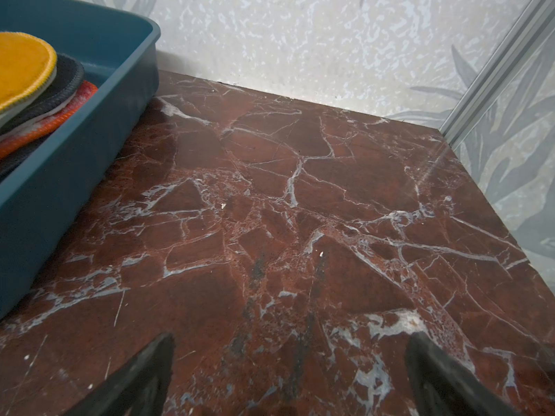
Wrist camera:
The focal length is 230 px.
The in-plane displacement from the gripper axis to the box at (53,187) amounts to 0.144m left and 0.036m up.
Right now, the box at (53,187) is 0.164m from the gripper tips.
